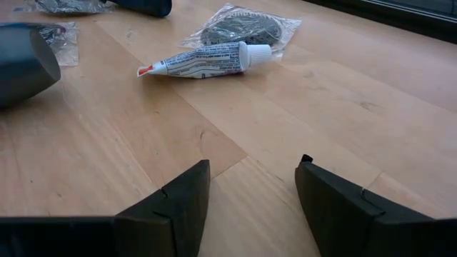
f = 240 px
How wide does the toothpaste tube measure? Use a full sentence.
To grasp the toothpaste tube, the gripper must open about 0.020 m.
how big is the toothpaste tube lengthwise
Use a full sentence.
The length of the toothpaste tube is about 0.097 m.
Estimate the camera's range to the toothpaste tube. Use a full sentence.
The toothpaste tube is at a depth of 0.168 m.
